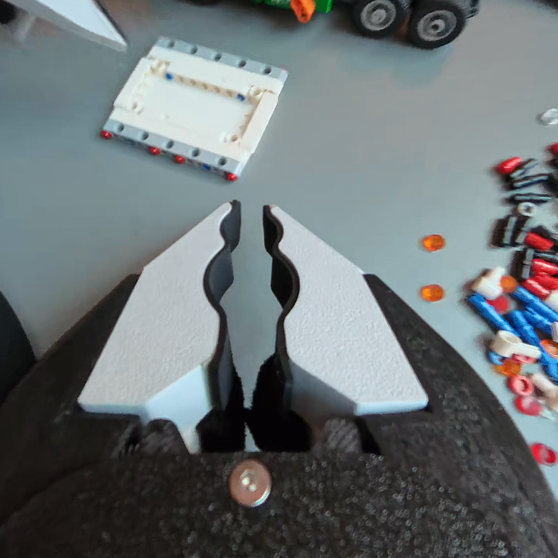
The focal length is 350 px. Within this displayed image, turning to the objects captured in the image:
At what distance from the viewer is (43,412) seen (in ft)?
0.20

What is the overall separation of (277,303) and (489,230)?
4.35 inches

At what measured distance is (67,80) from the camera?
199mm

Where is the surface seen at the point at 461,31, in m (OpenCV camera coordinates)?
(0.099, -0.137, 0.183)

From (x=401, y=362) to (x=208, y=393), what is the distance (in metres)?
0.04

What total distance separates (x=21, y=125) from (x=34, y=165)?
3.2 cm

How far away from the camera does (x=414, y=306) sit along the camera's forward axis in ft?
0.56

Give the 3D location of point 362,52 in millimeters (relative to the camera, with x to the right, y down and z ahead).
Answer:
(50, -138, 199)

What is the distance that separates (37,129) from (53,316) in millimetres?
116

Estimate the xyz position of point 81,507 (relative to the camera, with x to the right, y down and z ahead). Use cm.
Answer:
(-2.7, 3.1, 4.9)

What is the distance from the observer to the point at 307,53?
20.0cm

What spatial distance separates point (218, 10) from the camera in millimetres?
208

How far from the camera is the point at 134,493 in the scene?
0.166 ft

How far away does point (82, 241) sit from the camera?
17.7 centimetres

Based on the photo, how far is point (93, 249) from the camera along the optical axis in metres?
0.18

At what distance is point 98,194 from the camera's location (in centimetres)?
18.3
